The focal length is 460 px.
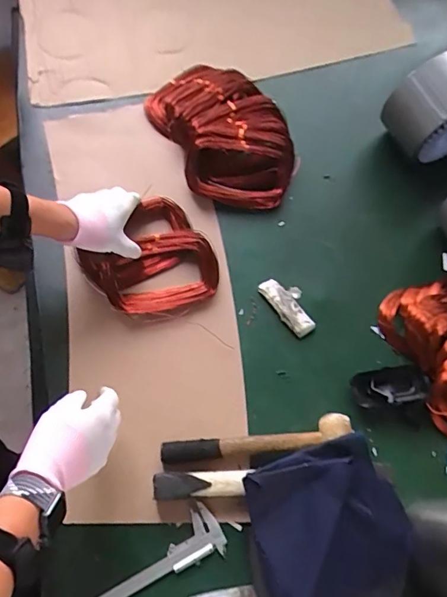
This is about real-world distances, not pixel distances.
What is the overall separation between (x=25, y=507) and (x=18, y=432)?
1.063 m

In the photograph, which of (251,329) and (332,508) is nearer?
(332,508)

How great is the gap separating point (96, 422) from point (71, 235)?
0.252 meters

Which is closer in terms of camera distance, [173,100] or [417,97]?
[417,97]

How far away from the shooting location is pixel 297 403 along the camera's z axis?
672 millimetres

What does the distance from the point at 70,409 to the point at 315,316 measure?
39.4cm

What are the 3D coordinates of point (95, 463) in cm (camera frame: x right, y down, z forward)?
(-13.8, 17.7, 49.7)

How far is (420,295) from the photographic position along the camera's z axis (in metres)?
0.739

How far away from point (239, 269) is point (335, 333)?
182 millimetres

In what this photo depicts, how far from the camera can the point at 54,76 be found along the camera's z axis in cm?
86.7

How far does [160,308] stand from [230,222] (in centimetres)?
19.4

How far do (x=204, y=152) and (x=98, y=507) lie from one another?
561 millimetres

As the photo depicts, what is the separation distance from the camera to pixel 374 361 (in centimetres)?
70.0

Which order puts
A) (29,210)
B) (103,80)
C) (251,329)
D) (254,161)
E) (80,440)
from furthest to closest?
(103,80), (254,161), (251,329), (29,210), (80,440)

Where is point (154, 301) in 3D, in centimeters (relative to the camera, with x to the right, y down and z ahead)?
(-10.8, 0.4, 72.1)

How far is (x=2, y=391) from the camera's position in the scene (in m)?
1.387

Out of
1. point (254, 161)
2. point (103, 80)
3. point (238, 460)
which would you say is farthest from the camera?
point (103, 80)

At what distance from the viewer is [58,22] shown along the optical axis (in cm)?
92.5

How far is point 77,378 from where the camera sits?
0.683 m

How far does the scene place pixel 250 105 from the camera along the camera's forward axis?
0.837 m

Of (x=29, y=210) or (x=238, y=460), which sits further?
(x=238, y=460)

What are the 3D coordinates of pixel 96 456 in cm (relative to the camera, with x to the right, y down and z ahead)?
(-13.6, 16.9, 49.4)

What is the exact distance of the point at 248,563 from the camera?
0.594m
